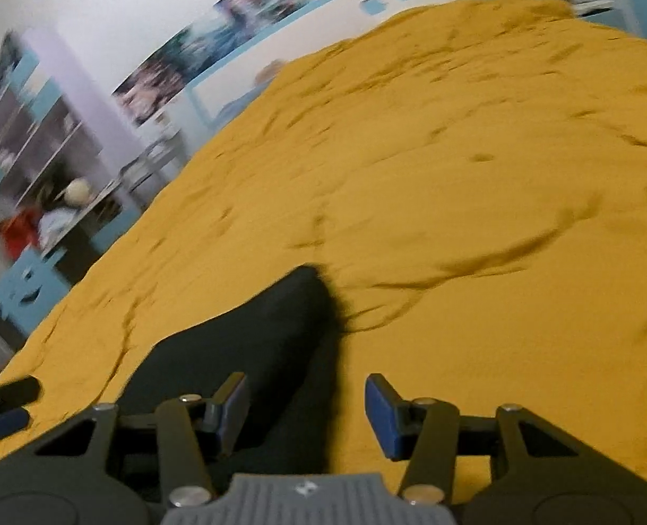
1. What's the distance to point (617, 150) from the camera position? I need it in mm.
293 mm
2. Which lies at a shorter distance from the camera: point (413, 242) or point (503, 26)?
point (413, 242)
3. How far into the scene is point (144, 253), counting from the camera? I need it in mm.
880 mm
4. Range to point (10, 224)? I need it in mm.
2177 mm
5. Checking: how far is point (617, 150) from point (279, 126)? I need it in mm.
1100 mm
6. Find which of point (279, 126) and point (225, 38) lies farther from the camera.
point (225, 38)
